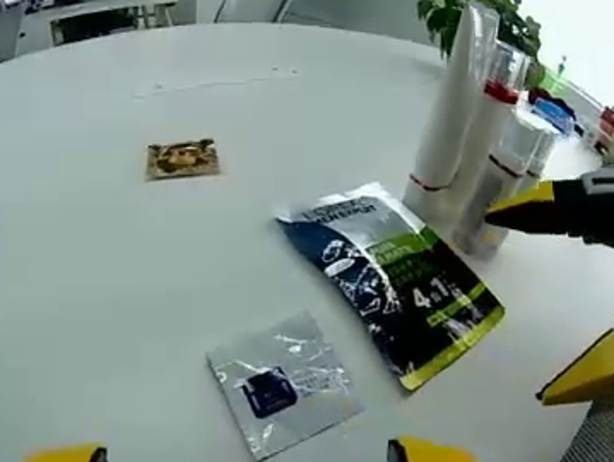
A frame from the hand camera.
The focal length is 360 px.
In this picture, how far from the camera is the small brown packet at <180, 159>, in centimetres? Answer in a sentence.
Measured from the camera, the small brown packet at <180, 159> is 31.1 centimetres away.
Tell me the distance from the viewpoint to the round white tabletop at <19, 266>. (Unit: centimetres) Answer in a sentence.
From where the picture was taken, the round white tabletop at <19, 266> is about 18.8 centimetres away.
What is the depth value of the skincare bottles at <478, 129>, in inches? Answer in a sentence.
Looking through the camera, the skincare bottles at <478, 129> is about 10.6 inches away.
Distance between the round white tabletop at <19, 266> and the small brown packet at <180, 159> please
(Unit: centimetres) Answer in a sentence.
distance from the round white tabletop at <19, 266> to the small brown packet at <180, 159> is roughly 17.0 centimetres
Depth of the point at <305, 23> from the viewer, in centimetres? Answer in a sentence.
The range from the camera to the point at <305, 23> is 319.4 centimetres.
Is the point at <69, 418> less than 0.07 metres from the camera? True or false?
false
